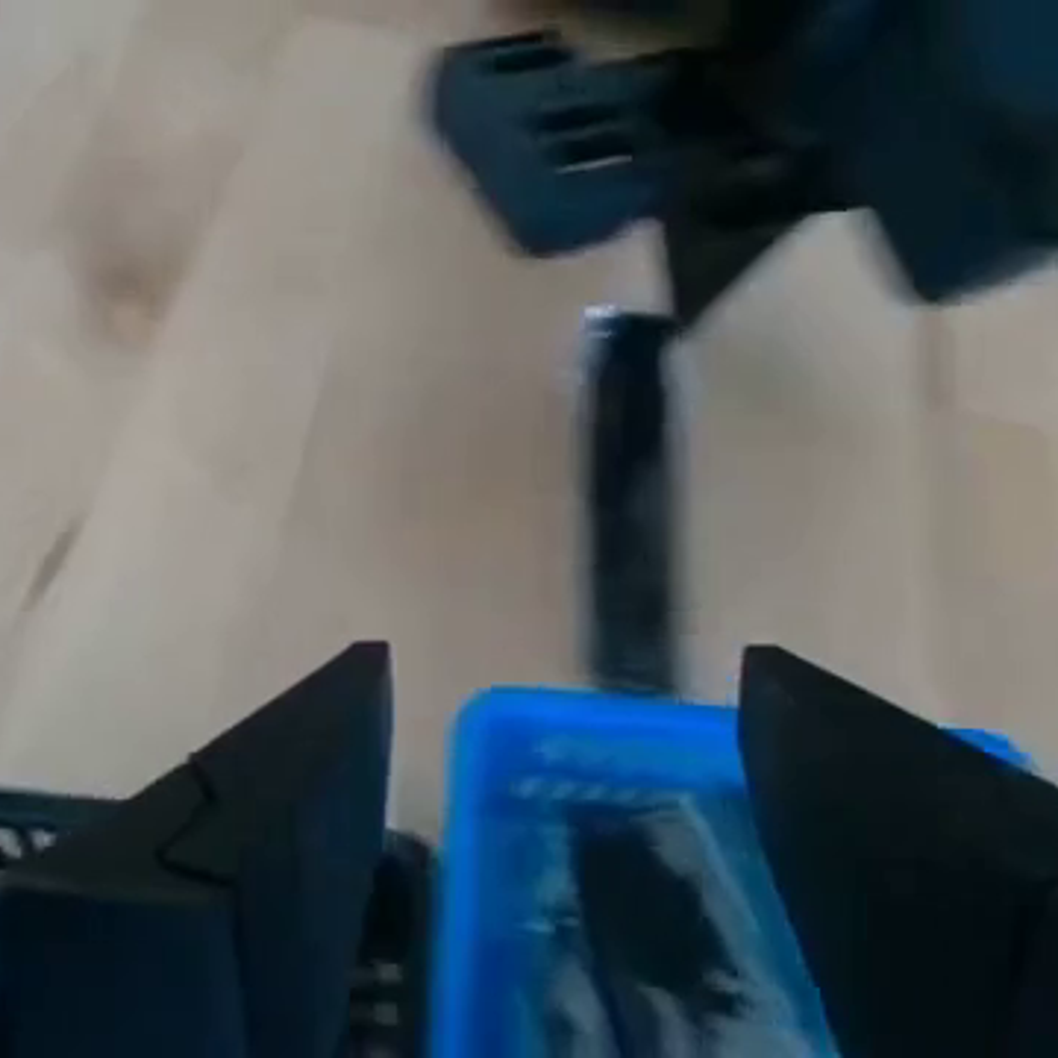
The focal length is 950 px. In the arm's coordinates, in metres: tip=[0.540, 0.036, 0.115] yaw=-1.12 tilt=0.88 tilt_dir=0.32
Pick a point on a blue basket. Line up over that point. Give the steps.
Blue basket: pixel (553, 747)
Spot straight below the gripper: (483, 821)
Gap right in the image ~ 0.014 m
Gap up in the image ~ 0.015 m
Image right, in the arm's axes = (cos(yaw), sin(yaw)) = (cos(-1.12), sin(-1.12)) = (0.436, -0.900)
Image up, in the arm's axes = (-sin(yaw), cos(yaw)) = (0.900, 0.436)
Move = gap right * image right + gap up * image up = 0.014 * (0.436, -0.900) + 0.015 * (0.900, 0.436) = (0.020, -0.006) m
Goal = tip + move = (0.540, 0.036) + (0.020, -0.006) = (0.560, 0.030) m
Distance to move = sqrt(0.020**2 + (-0.006)**2) = 0.021 m
Already lined up (within 0.02 m)? 0.021 >= 0.02, so no
